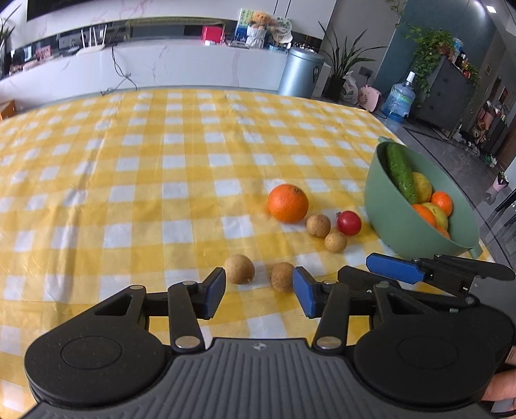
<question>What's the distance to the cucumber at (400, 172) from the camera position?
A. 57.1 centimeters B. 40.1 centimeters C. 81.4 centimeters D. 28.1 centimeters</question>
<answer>D. 28.1 centimeters</answer>
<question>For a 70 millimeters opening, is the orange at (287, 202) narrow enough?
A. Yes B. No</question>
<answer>A. Yes</answer>
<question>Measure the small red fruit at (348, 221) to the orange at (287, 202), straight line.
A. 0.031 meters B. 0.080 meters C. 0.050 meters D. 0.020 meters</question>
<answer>B. 0.080 meters</answer>
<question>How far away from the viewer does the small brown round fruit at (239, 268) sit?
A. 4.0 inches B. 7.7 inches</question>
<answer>B. 7.7 inches</answer>
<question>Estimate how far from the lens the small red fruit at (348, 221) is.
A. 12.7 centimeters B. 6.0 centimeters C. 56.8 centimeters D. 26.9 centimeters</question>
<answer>D. 26.9 centimeters</answer>
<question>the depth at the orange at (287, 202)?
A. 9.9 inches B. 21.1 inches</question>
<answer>A. 9.9 inches</answer>
